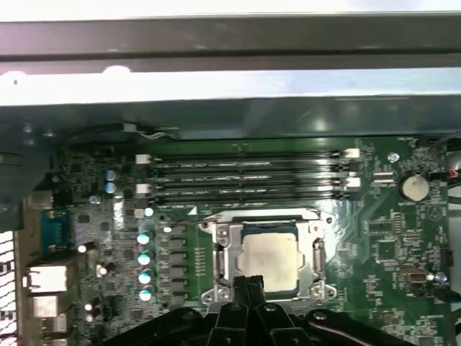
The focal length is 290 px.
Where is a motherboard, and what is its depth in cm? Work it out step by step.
Location: (153, 225)
Endpoints: (42, 240), (447, 241)
Apparent size = √((447 - 42)² + (241 - 240)²) = 405 px
Actual size ≈ 30.7 cm
Distance = focal length × actual size / apparent size = 290 × 30.7 / 405 = 22.0 cm
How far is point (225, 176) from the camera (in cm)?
21.6
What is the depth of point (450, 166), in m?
0.24
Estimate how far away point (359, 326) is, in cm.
10.0
